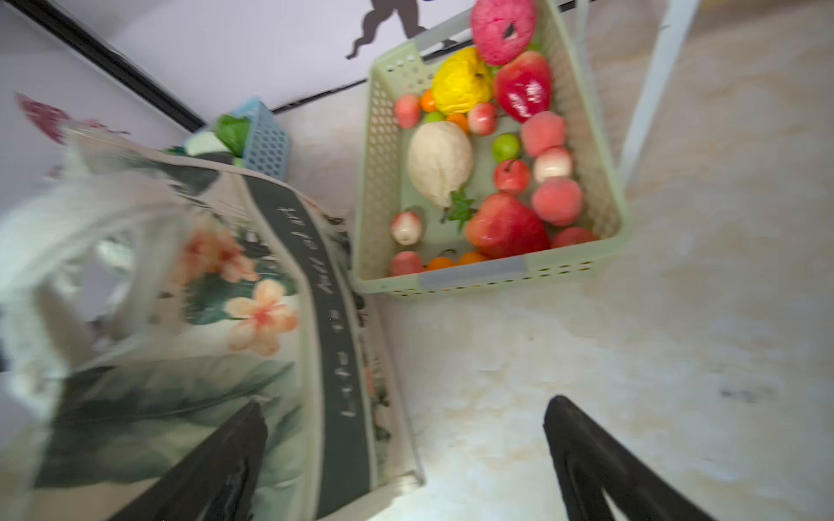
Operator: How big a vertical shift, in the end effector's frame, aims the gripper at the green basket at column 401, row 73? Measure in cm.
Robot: Up by 10.7 cm
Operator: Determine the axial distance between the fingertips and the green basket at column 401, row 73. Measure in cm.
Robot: Around 37.8 cm
